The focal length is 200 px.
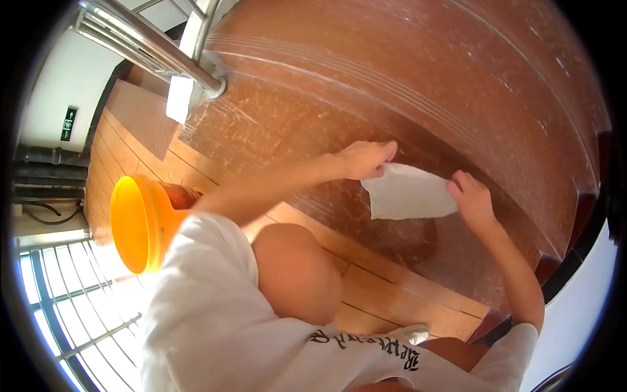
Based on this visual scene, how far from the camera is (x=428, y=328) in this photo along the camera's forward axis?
2.076 ft

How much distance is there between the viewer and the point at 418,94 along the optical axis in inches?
14.38

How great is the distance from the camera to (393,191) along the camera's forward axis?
496 mm

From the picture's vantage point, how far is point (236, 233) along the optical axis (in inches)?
9.48

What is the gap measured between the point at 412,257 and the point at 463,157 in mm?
310

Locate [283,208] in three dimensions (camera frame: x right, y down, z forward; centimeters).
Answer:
(-13.6, 5.3, 78.2)

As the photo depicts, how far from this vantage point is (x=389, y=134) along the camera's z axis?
52.1cm

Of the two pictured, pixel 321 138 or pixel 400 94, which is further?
pixel 321 138

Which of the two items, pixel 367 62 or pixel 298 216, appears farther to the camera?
pixel 298 216

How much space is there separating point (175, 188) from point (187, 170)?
0.868 ft

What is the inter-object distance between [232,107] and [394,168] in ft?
1.77

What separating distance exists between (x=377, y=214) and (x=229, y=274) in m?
0.42

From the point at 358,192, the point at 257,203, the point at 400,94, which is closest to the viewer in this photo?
the point at 257,203

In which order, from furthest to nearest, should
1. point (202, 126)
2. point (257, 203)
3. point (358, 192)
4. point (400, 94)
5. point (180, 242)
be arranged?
point (202, 126) → point (358, 192) → point (400, 94) → point (257, 203) → point (180, 242)

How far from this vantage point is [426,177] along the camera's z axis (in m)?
0.41

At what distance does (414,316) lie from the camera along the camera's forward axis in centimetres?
66.5

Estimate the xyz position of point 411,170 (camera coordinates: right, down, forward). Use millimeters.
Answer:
(211, -56, 412)

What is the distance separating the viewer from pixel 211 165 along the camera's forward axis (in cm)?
78.0

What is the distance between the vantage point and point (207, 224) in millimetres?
222

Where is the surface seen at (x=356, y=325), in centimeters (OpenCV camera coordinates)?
(15.7, 52.4, 67.6)

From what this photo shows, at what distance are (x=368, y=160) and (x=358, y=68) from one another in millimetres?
220

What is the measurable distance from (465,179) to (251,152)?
561 mm

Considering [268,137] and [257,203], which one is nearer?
[257,203]
